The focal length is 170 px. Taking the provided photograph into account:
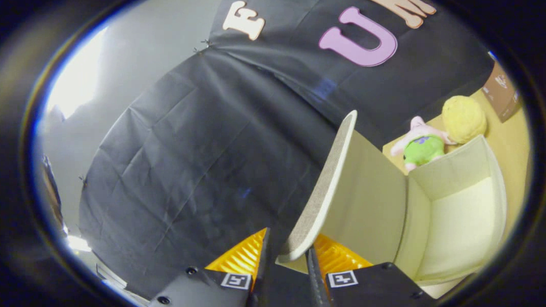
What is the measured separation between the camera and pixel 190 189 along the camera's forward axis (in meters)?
0.636

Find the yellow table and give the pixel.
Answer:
(513,132)

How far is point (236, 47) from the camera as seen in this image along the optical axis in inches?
33.46

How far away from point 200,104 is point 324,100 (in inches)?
24.96

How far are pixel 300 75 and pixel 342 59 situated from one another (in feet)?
0.801

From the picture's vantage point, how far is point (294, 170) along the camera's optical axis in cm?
71.7

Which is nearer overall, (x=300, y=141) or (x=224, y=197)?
(x=224, y=197)

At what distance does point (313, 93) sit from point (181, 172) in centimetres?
76.8

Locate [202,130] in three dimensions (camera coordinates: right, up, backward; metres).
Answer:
(-0.333, 0.126, -0.734)

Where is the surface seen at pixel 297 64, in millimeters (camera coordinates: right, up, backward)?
(112, 540, -757)

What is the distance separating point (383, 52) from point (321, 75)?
353mm

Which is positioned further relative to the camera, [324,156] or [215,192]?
[324,156]

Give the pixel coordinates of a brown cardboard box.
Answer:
(501, 90)

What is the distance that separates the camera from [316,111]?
819 mm

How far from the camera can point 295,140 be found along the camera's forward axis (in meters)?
0.781

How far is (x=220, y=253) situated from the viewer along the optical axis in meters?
0.543

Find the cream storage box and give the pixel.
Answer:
[495,177]

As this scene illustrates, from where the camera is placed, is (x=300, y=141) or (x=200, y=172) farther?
(x=300, y=141)

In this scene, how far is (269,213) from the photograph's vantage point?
0.644m

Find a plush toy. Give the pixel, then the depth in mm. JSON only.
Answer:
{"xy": [424, 147], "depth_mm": 332}

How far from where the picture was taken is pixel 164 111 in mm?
748
